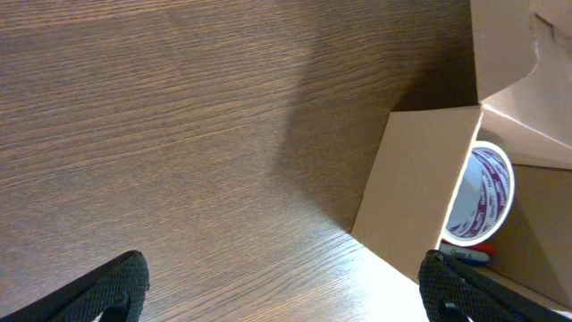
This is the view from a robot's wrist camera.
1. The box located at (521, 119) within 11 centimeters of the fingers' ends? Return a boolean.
false
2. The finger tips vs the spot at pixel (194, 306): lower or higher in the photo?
higher
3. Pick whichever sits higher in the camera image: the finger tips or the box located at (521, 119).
the box located at (521, 119)
